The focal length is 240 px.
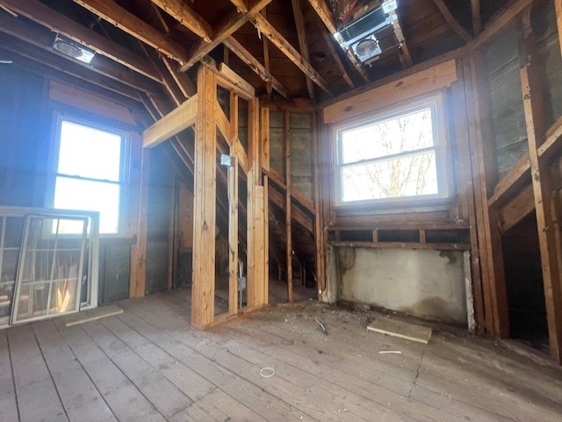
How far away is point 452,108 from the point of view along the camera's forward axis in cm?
227

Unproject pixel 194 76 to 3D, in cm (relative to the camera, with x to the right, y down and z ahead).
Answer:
(-97, -151, 264)

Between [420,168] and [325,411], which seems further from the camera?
[420,168]

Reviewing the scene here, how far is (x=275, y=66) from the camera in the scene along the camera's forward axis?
9.21 feet

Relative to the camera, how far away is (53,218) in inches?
103

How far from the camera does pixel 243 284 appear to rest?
8.86 feet

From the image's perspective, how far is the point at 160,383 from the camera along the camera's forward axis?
142cm

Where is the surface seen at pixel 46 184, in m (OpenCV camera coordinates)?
(-2.63, -0.30, 2.64)

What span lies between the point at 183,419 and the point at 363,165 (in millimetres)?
2706

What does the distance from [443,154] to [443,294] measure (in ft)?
4.48

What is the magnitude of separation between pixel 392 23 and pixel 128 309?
12.9 feet

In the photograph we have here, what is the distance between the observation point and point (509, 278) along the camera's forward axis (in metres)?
2.16

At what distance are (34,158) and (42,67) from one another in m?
1.01

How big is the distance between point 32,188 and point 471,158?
14.6 feet

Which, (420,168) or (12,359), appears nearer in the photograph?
(12,359)

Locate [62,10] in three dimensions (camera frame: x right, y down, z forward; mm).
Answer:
(-2021, -1854, 2182)

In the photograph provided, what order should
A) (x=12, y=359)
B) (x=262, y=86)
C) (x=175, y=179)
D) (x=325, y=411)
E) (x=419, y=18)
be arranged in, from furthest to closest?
1. (x=175, y=179)
2. (x=262, y=86)
3. (x=419, y=18)
4. (x=12, y=359)
5. (x=325, y=411)

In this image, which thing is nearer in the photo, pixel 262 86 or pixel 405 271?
pixel 405 271

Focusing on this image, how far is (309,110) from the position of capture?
317 centimetres

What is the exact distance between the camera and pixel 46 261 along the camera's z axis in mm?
2553

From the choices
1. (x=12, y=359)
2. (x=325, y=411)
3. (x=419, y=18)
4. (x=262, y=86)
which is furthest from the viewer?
(x=262, y=86)

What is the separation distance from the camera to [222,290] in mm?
3535

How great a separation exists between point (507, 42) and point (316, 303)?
3096 mm
